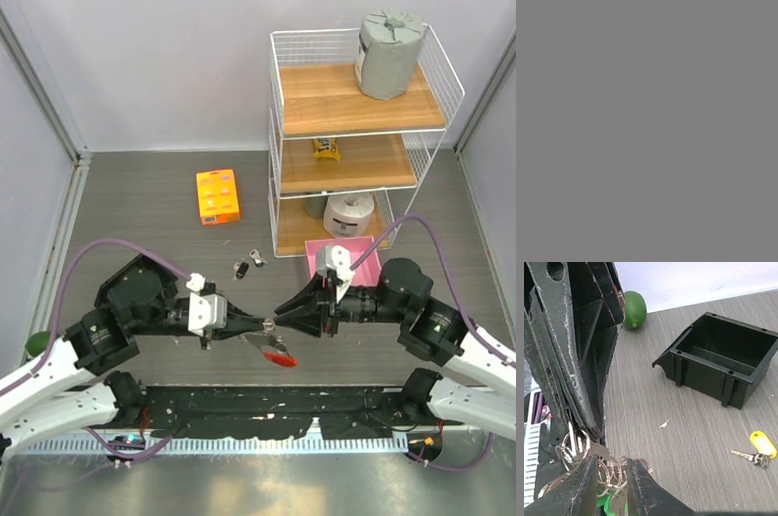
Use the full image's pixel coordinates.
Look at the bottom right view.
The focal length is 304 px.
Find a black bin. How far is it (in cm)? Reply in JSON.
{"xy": [719, 356], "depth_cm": 56.8}
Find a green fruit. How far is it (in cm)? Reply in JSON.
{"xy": [632, 307], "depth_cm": 61.8}
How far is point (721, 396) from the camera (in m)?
0.49
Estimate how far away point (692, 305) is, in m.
0.68
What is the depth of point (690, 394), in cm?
52.8
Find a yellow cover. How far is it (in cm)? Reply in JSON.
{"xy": [762, 446], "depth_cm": 44.5}
